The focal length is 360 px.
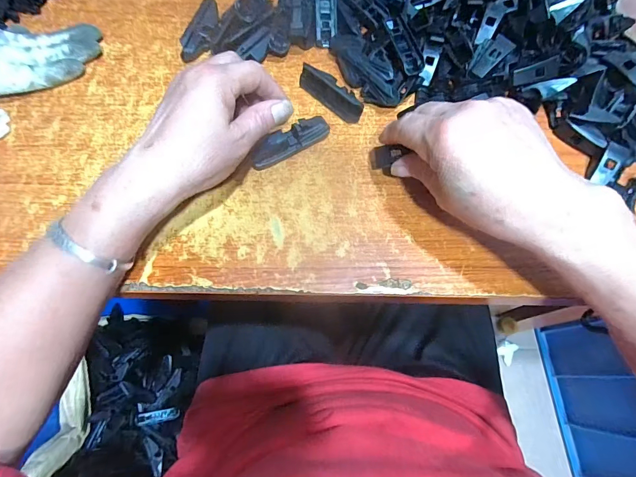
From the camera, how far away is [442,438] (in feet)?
0.97

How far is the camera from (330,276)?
0.28 m

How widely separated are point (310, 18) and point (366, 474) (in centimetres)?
38.9

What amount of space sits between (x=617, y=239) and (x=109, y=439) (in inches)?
31.89

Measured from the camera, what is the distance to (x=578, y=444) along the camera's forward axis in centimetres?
74.3

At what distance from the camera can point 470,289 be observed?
273mm

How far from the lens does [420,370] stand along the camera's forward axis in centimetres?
40.0

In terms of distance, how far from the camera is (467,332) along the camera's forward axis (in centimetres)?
40.9

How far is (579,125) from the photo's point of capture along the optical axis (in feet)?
1.02

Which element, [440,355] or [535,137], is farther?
[440,355]

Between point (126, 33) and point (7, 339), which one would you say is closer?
point (7, 339)

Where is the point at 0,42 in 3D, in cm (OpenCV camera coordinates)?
(-29.0, -17.9, 32.5)

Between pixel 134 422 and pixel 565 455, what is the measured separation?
878 mm

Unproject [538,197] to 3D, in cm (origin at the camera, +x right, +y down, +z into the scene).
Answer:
(12.6, -2.3, 20.4)

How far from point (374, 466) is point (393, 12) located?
39.8cm

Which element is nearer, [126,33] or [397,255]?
[397,255]

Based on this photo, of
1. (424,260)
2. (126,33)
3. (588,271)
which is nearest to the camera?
(588,271)

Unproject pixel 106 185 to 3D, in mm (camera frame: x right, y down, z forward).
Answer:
(-130, -33, 220)

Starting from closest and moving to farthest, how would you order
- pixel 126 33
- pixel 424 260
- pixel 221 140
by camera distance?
pixel 221 140 < pixel 424 260 < pixel 126 33

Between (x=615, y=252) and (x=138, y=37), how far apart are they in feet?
1.46

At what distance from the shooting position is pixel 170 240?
285mm

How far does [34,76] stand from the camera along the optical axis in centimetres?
32.5
